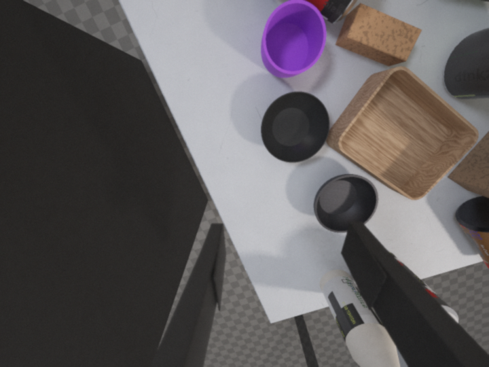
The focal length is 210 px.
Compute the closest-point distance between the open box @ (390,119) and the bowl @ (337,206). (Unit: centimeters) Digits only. 0.8
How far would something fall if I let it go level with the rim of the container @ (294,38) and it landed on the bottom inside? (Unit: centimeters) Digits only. 4.1
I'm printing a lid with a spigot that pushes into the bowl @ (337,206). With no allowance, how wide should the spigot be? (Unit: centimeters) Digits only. 8.1
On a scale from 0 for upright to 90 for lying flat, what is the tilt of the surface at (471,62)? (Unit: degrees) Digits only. 0
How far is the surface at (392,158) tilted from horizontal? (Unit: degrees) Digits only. 0
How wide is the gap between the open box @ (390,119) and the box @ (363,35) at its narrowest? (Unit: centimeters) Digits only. 0.9
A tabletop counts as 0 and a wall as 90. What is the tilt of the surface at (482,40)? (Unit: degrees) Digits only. 90
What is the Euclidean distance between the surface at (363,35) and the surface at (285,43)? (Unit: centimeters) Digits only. 8.0
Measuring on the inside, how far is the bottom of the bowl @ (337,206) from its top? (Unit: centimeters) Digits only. 2.5
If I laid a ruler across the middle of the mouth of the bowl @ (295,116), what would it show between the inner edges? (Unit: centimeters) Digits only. 8.0
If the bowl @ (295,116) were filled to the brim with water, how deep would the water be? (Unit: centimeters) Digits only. 2.3
